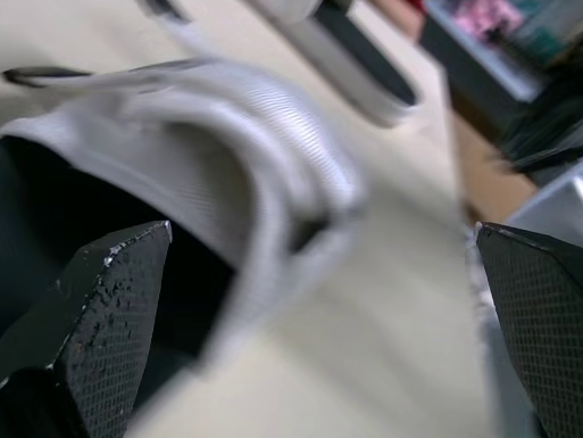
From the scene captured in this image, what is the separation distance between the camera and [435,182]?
37.5cm

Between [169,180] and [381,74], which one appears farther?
[381,74]

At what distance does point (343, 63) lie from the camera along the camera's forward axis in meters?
0.35

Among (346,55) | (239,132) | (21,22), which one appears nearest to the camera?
(239,132)

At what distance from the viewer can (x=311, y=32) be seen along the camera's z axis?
34.5cm

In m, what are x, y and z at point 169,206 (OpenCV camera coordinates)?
(-0.030, -0.003, 0.109)

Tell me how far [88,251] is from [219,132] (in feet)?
0.14

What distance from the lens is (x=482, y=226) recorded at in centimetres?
10.3

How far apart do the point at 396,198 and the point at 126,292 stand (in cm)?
24.9

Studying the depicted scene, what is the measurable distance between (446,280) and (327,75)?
7.23 inches

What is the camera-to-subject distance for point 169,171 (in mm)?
110

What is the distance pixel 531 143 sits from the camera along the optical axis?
0.555 ft

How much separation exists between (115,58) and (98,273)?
164 millimetres

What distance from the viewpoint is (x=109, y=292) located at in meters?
0.07

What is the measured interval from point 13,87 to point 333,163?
0.12 m

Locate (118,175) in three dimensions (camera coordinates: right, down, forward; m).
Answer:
(-0.044, -0.011, 0.112)

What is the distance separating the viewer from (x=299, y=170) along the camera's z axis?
10.7 cm

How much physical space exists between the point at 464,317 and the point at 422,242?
0.171 feet

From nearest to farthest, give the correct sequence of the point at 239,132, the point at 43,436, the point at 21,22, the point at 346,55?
the point at 43,436, the point at 239,132, the point at 21,22, the point at 346,55

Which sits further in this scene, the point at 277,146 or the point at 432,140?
the point at 432,140

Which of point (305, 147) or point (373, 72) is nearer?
point (305, 147)

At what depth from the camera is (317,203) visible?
0.11 metres

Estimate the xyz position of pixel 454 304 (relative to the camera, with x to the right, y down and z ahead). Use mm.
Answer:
(96, 50, 268)
